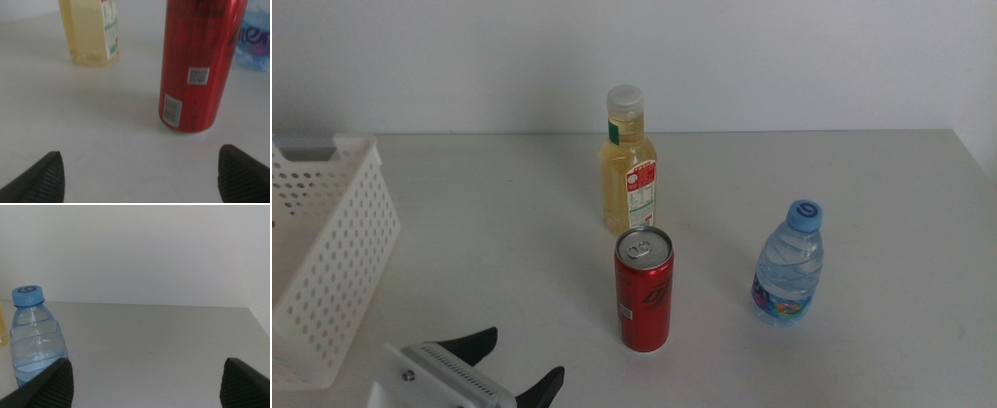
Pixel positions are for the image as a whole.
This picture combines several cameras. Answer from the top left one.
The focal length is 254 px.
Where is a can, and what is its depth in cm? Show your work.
Pixel: (197, 67)
Opposite edges: (162, 62), (229, 67)
Span in the image = sqrt((229 - 162)^2 + (67 - 62)^2) = 67 px
Physical span: about 5.3 cm
Depth = focal length * physical span / span in the image = 254 * 5.3 / 67 = 20.1 cm
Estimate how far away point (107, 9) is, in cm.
30.4
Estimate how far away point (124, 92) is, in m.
0.302
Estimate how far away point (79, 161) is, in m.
0.223
